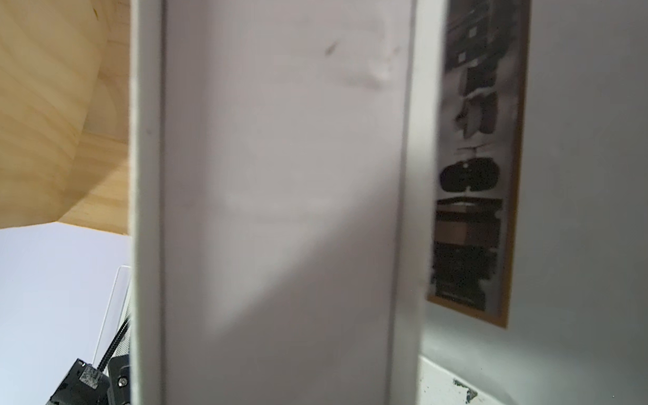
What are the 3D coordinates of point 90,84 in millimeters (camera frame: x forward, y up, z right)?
(212, 75, -158)

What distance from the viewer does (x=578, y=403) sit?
0.303ft

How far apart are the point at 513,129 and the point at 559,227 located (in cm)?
3.1

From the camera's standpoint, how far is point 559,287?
9.8 centimetres

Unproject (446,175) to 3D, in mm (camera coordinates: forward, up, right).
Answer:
(138, 10, 43)

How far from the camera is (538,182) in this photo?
0.107 meters

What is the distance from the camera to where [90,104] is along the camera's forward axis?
221 mm

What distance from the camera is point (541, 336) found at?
0.101 m

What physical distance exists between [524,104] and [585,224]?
0.121 ft

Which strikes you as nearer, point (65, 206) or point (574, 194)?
point (574, 194)

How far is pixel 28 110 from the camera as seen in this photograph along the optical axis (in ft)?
0.482

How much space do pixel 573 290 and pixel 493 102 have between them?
57 millimetres

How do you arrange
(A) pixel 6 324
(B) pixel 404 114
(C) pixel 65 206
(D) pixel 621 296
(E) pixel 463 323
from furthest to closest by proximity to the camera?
1. (A) pixel 6 324
2. (C) pixel 65 206
3. (E) pixel 463 323
4. (D) pixel 621 296
5. (B) pixel 404 114

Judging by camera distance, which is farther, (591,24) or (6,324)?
(6,324)

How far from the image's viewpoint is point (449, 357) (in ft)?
0.418

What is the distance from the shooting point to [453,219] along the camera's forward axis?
0.433ft

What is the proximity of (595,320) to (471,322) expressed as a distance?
34 millimetres

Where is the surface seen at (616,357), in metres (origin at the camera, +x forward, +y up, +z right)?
(0.087, -0.030, 0.059)

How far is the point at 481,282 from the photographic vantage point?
119mm

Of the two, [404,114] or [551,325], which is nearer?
[404,114]

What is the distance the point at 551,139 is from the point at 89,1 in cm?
22.5

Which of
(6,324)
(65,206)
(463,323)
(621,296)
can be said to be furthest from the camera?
(6,324)

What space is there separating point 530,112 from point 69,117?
0.233 meters
